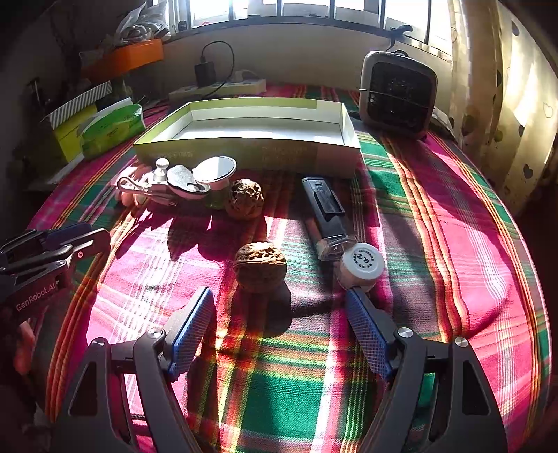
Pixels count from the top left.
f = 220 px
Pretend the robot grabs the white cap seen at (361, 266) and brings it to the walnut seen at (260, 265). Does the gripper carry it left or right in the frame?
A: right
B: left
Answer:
B
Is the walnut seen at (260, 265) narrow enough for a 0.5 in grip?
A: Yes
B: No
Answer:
B
